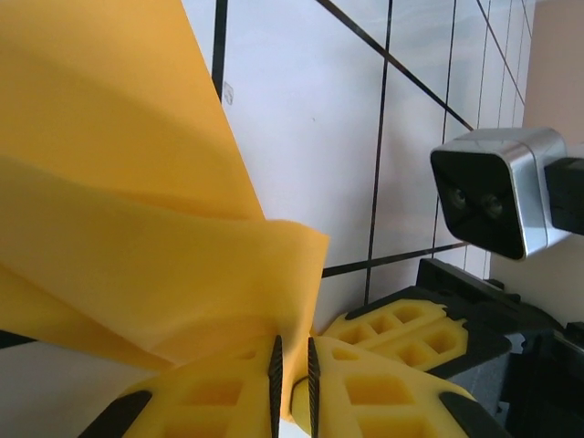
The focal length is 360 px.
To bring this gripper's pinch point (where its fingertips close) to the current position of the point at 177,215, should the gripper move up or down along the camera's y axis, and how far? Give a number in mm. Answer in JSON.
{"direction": "up", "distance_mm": 35}

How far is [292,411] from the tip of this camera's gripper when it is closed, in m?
0.043

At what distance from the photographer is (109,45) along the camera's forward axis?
0.072 m

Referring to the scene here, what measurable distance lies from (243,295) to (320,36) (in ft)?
0.310

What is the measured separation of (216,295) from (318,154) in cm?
6.7

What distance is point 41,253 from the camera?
0.211ft

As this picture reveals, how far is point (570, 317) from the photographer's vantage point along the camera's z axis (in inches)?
5.52

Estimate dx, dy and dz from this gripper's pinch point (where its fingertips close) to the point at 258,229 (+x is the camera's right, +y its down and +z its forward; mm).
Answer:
(-10, -32, 8)

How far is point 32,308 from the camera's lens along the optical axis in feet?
0.215

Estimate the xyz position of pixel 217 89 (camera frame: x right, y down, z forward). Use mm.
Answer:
(-19, -35, 96)

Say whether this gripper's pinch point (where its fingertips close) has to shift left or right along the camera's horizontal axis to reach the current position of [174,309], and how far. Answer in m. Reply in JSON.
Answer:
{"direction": "left", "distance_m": 0.029}

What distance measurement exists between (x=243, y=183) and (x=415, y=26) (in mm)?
156

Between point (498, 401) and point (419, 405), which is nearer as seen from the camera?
point (419, 405)

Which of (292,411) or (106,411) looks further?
(292,411)

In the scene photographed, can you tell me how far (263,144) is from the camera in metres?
0.111

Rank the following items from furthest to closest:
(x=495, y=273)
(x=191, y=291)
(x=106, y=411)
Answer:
(x=495, y=273) > (x=191, y=291) > (x=106, y=411)

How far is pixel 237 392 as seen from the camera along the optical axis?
0.219 feet

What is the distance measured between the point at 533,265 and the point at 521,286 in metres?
0.012

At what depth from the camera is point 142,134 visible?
0.256 feet

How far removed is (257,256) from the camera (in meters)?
0.102

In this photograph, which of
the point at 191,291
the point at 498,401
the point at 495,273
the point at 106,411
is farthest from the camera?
the point at 495,273

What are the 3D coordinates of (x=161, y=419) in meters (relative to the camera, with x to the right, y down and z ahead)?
(-0.021, 0.032, 0.058)

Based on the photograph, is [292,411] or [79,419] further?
[292,411]

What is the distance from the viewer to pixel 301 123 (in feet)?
0.409

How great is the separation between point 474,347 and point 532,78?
0.650 metres

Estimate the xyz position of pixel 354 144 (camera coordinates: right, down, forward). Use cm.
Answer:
(2.7, -3.3, 15.5)

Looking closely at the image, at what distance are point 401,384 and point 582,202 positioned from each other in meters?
0.088
